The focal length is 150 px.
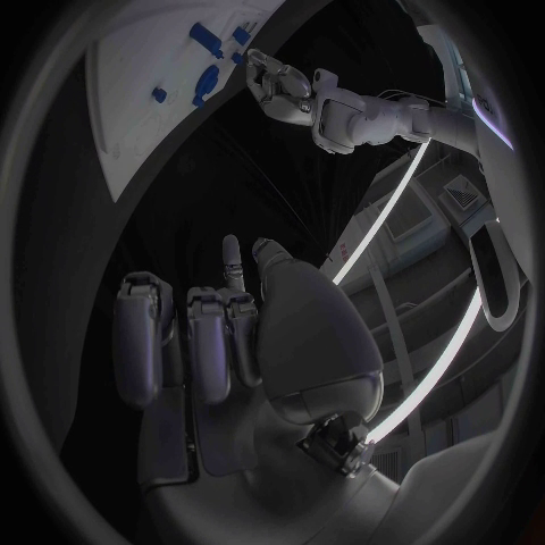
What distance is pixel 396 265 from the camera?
6.286ft

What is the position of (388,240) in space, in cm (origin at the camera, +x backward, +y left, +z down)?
(-203.0, -198.2, -41.8)

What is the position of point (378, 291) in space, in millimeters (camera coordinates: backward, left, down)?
(-1910, -1634, 226)

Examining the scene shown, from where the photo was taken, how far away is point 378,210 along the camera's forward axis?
2.503 m

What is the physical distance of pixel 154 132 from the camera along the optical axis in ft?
0.416

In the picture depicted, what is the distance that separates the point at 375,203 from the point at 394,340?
221.0 centimetres

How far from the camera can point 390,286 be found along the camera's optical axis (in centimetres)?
194.8

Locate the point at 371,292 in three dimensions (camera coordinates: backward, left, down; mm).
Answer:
(-2184, -1717, 268)

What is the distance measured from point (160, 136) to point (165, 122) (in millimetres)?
27

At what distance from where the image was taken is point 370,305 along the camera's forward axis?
6.989ft

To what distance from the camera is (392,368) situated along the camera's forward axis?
4.676 feet

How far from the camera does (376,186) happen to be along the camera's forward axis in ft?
8.565

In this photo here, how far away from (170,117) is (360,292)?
9.279ft

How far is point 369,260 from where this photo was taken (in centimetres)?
216.3

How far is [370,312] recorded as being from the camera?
2.095 metres
